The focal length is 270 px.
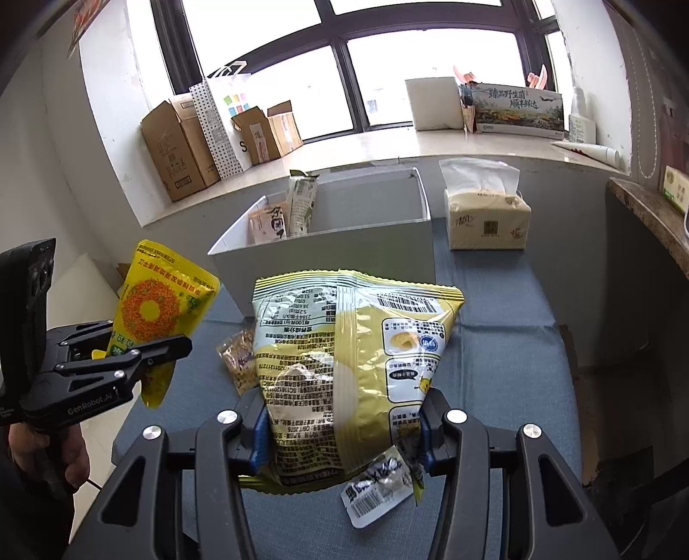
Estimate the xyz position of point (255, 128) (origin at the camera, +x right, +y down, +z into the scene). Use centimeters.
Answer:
(-28.8, -58.1, 73.9)

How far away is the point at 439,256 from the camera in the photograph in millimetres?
392

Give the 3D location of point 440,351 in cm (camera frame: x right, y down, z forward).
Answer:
(3.7, 2.0, 9.2)

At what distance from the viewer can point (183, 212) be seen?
66.2 cm

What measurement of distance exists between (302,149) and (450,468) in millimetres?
972

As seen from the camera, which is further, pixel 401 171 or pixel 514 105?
pixel 514 105

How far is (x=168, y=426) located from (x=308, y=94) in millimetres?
1148

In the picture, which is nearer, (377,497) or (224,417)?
(224,417)

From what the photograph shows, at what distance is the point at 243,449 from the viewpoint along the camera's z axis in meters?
0.068

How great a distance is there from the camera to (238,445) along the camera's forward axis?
6.9 centimetres

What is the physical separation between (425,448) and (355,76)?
1.099 metres

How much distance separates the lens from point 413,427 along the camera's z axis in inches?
3.01

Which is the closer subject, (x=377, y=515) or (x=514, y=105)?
(x=377, y=515)

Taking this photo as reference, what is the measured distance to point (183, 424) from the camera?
266 mm

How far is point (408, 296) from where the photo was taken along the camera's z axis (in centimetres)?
11.2

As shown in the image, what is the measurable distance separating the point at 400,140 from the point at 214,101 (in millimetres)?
628

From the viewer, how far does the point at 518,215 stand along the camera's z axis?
0.315 metres

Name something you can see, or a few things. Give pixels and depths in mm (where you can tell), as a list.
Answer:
- pale chip bag (348, 366): 88 mm
- desk (508, 328): 259 mm
- tan packet (268, 223): 407 mm
- clear-wrapped snack (239, 360)
- tall pouch (302, 202): 405 mm
